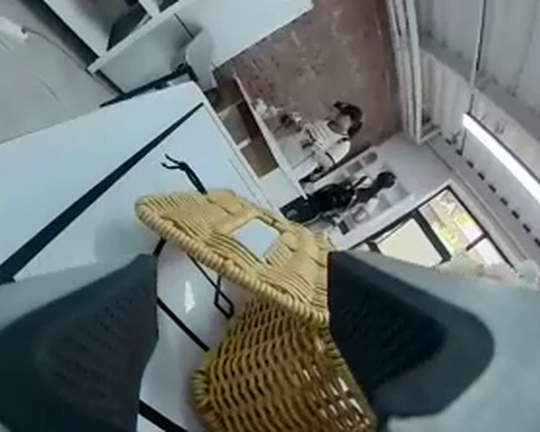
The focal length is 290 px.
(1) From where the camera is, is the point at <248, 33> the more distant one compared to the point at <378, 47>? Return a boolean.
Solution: false
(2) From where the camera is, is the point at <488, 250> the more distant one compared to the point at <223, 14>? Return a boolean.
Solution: true
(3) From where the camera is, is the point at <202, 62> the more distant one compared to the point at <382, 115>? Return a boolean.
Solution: false
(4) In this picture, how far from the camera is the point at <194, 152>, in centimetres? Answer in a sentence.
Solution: The depth of the point at <194, 152> is 36 cm.
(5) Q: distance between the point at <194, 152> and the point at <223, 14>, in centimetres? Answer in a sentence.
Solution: As the crow flies, the point at <194, 152> to the point at <223, 14> is 163 cm.
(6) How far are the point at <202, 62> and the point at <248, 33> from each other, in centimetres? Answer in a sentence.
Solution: The vector from the point at <202, 62> to the point at <248, 33> has a length of 39 cm.
